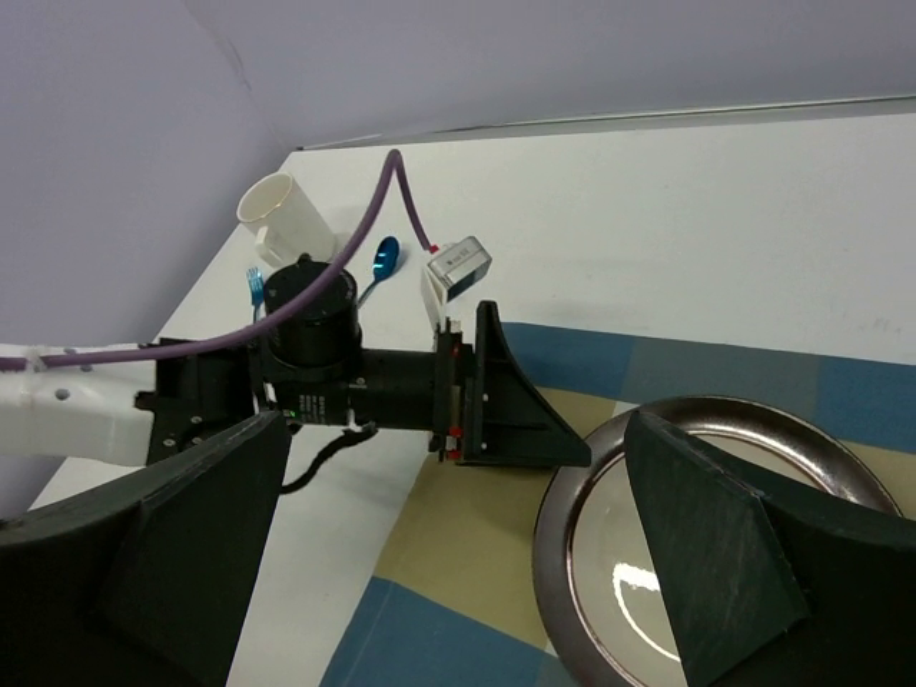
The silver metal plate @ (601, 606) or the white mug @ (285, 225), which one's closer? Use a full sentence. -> Comparing the white mug @ (285, 225) and the silver metal plate @ (601, 606), the smaller distance from the camera belongs to the silver metal plate.
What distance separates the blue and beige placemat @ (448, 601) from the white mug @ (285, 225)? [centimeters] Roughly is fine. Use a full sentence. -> The blue and beige placemat @ (448, 601) and the white mug @ (285, 225) sit about 46 centimeters from each other.
